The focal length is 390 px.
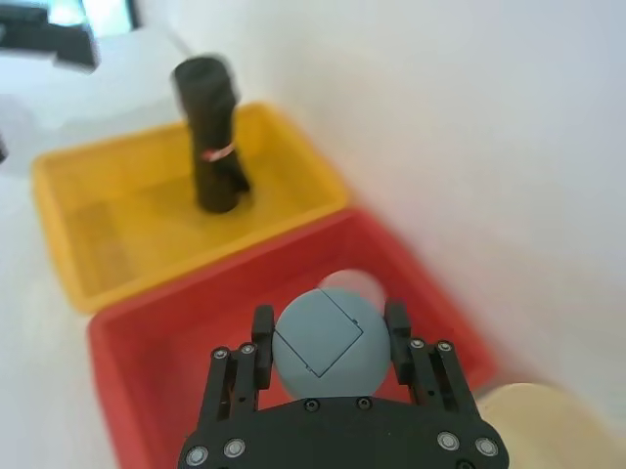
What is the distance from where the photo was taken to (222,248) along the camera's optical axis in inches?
12.03

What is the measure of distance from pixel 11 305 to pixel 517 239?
1.349ft

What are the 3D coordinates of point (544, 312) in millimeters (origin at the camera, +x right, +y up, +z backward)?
(158, -54, -262)

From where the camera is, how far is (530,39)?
20.0 cm

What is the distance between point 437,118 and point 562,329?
0.548ft

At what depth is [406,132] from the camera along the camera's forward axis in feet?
0.98

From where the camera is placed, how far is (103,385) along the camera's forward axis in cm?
23.8

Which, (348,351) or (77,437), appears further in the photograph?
(77,437)

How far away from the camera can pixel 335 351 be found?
0.14m

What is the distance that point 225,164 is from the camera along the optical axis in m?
0.36

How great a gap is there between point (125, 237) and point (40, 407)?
158mm

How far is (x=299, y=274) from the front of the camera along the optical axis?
0.36 metres

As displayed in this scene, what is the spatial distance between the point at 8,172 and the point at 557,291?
20.82 inches

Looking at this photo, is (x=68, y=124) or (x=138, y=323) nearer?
(x=138, y=323)

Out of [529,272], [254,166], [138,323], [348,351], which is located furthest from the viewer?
[254,166]

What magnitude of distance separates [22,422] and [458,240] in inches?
13.99

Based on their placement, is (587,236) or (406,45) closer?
(587,236)

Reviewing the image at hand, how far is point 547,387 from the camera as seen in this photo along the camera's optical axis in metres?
0.27

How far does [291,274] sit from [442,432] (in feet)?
0.86

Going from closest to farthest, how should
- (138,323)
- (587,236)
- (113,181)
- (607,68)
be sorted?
(607,68)
(587,236)
(138,323)
(113,181)

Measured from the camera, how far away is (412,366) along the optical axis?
143 mm

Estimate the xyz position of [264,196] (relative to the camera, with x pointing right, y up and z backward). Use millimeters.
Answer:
(-55, 42, -427)

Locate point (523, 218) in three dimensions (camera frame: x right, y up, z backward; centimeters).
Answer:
(13.5, 1.0, -24.6)
